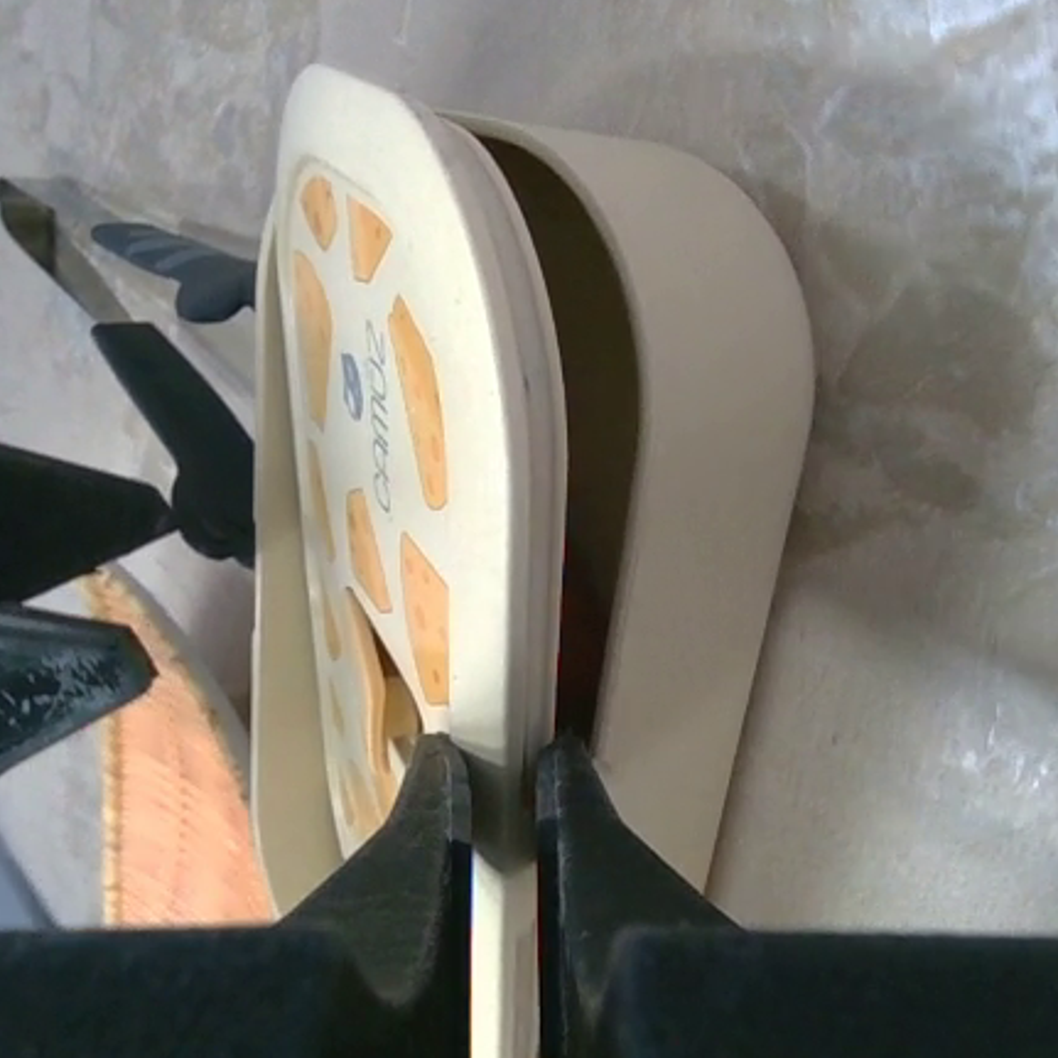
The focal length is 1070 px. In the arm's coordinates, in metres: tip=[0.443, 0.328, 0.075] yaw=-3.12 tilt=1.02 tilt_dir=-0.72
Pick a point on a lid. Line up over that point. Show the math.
Lid: pixel (359, 477)
Going straight down, the gripper lands at: (665, 728)
Gap right in the picture: about -0.032 m
Gap up in the picture: about 0.040 m
Picture right, in the arm's axes = (cos(yaw), sin(yaw)) = (cos(-3.12), sin(-3.12)) = (-1.000, -0.022)
Picture up, in the arm's axes = (-sin(yaw), cos(yaw)) = (0.022, -1.000)
Move = gap right * picture right + gap up * picture up = -0.032 * (-1.000, -0.022) + 0.040 * (0.022, -1.000) = (0.033, -0.039) m
New position = tip + move = (0.443, 0.328) + (0.033, -0.039) = (0.476, 0.289) m
Length of the move = sqrt(0.033^2 + (-0.039)^2) = 0.051 m
Lined up before the move (within 0.02 m)? 0.051 >= 0.02, so no
